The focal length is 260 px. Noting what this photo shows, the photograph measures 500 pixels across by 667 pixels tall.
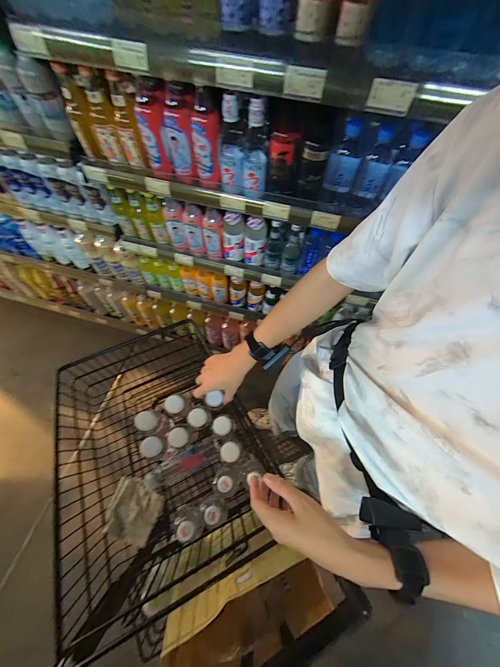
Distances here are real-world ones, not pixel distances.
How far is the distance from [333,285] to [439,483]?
284 mm

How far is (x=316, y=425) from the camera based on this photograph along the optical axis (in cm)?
46.4

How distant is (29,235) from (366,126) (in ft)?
4.347

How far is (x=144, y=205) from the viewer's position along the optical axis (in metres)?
0.826

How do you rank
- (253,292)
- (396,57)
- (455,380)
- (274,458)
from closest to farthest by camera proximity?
(455,380)
(396,57)
(253,292)
(274,458)

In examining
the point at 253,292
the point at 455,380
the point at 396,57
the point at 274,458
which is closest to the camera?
the point at 455,380

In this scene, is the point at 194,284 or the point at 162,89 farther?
the point at 194,284

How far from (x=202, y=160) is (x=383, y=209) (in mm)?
513

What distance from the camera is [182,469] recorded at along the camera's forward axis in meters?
0.688

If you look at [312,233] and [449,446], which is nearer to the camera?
[449,446]

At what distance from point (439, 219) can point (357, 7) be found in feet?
1.269

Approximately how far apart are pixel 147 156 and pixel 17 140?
0.389 m

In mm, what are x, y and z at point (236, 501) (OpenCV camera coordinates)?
(-37, 441, 691)

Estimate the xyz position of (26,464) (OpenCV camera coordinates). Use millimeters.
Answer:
(-1121, 657, 1318)

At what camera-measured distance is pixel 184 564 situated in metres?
0.647

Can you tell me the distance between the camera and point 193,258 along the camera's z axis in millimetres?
925

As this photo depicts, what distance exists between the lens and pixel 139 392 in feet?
2.596

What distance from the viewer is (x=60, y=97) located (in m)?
0.615

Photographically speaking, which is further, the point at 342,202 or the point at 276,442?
the point at 276,442

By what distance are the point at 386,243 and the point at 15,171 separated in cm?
113.1

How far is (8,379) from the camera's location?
151.5cm

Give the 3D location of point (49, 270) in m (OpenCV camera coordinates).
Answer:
(-0.991, -0.314, 1.305)

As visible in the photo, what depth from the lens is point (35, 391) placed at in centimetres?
147.9
